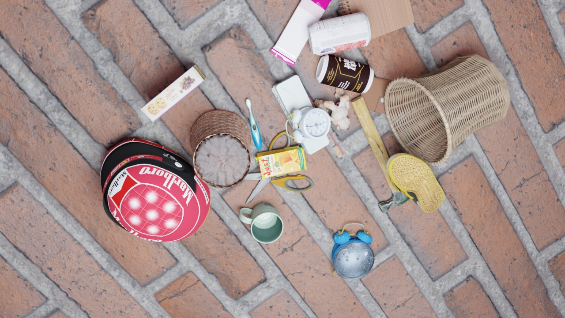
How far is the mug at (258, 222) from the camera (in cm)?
104.8
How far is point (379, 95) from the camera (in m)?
1.048
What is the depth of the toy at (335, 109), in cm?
103.0
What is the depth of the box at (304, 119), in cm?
102.0
